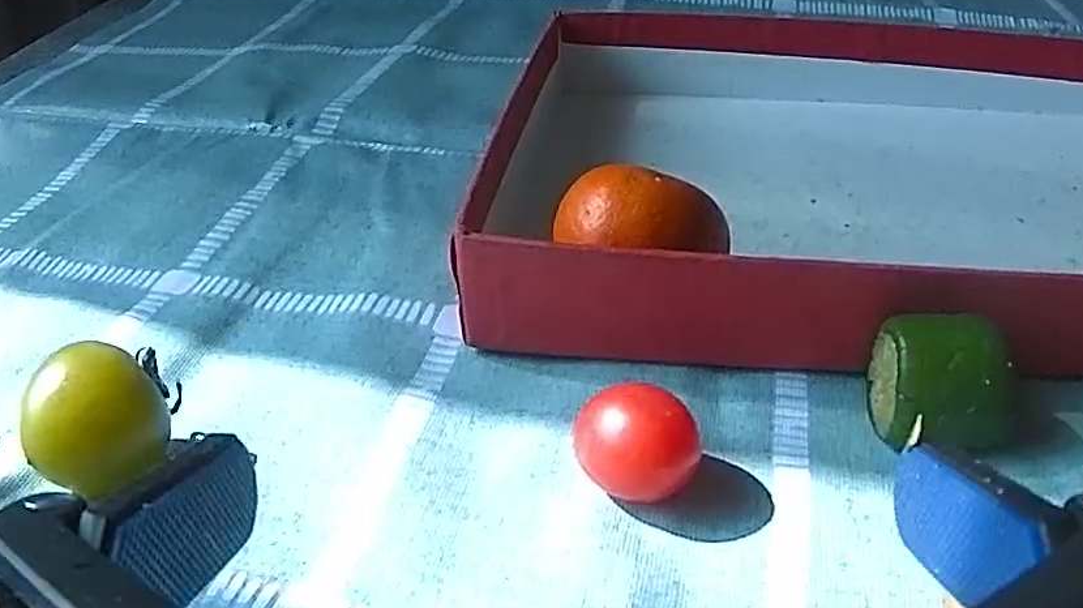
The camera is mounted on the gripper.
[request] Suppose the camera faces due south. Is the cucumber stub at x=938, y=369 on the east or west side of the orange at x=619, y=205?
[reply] west
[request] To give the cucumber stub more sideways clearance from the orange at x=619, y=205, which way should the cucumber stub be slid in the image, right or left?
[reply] right
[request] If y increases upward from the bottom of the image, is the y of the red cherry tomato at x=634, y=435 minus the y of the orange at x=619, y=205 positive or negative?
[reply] negative
